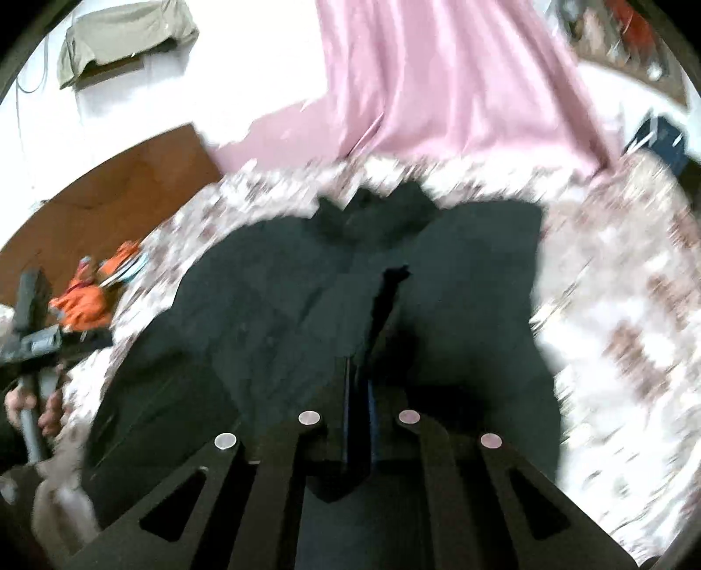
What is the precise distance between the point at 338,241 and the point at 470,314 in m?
0.249

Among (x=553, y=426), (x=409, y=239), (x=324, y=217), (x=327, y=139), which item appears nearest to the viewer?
(x=553, y=426)

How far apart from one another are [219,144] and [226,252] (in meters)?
1.280

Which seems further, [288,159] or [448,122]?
[288,159]

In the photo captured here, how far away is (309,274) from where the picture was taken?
0.371 meters

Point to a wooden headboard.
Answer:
(114, 184)

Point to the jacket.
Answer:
(388,303)

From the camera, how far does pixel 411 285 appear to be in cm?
28.3

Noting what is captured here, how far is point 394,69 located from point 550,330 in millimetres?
996

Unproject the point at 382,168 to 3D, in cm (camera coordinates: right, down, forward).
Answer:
(9.3, -39.8, 78.0)

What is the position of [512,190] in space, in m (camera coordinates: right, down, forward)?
(0.429, -0.282, 0.596)

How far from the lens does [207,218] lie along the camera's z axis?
1037mm

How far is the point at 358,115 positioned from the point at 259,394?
1.035m

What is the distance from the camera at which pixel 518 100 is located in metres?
0.598

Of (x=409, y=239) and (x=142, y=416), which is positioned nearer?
(x=142, y=416)

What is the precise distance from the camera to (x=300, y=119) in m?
1.050

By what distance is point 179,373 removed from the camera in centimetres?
28.2

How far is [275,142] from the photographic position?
1177mm

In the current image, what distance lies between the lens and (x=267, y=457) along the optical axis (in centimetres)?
6.2
